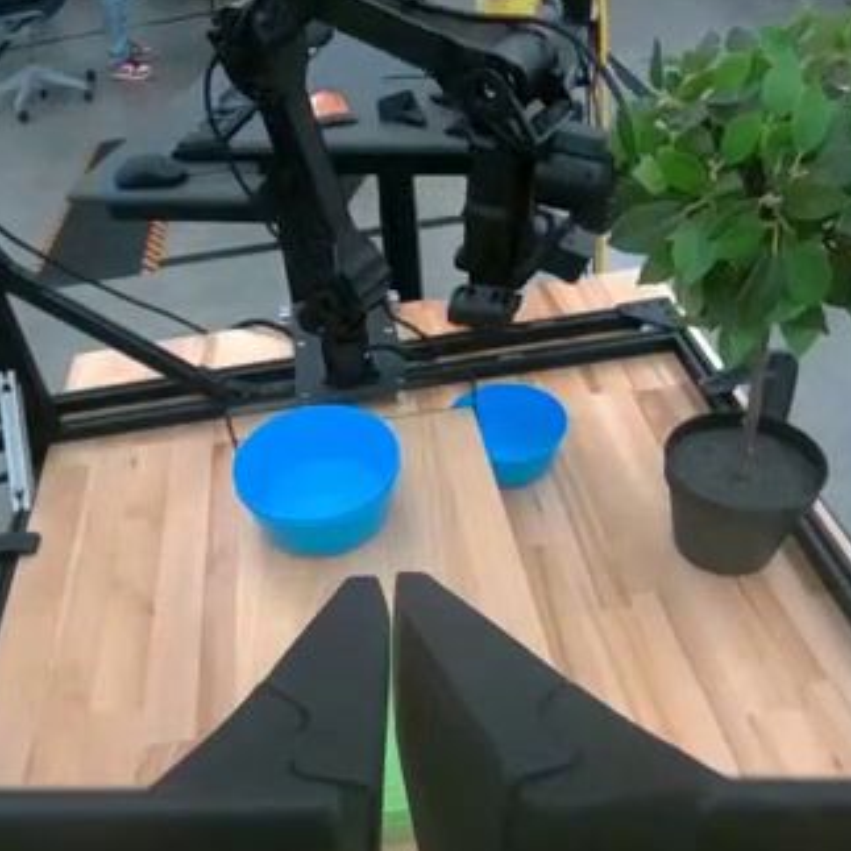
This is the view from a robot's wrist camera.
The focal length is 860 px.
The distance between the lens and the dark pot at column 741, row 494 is 67.3 centimeters.
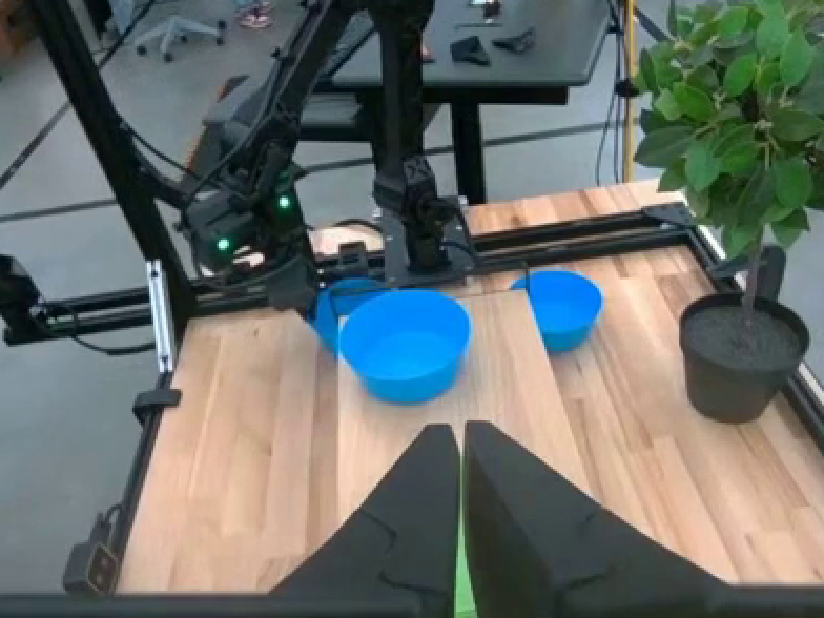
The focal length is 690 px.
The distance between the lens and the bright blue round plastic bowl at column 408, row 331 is 64.5 centimeters.
